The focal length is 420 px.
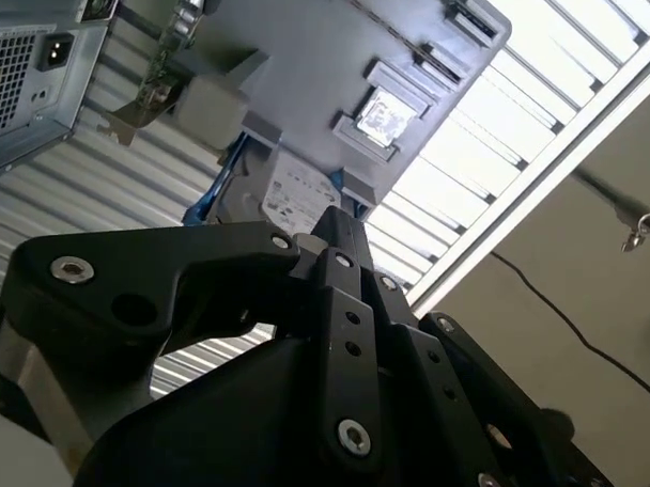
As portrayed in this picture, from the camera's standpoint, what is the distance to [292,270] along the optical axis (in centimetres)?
11.2

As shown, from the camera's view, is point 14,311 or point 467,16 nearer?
point 14,311

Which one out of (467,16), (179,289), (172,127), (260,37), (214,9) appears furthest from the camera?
(172,127)

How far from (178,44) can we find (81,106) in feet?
0.465

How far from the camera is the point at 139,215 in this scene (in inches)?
15.64

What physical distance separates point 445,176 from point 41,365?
1.153 ft

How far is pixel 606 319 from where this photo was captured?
5.007 feet

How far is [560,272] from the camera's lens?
141.7cm

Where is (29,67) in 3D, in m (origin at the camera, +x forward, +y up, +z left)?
(0.270, 0.114, 0.191)

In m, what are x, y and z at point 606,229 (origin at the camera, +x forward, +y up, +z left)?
(1.324, 0.046, -0.891)

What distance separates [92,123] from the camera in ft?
1.155

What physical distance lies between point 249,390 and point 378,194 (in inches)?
12.52

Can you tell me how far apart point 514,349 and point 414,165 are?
1.474m

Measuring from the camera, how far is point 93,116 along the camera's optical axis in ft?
1.147

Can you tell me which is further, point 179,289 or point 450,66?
point 450,66

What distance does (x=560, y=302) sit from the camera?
1485mm

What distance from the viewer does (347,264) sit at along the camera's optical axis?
12.2 centimetres

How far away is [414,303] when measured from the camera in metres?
0.453

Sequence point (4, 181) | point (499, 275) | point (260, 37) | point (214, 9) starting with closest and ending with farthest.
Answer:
1. point (214, 9)
2. point (260, 37)
3. point (4, 181)
4. point (499, 275)

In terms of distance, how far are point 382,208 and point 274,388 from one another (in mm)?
329

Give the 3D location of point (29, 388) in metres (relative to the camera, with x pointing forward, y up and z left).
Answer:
(0.070, -0.024, 0.050)

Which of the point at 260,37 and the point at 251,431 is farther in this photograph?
the point at 260,37

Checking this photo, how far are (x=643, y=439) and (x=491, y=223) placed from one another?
85.96 inches
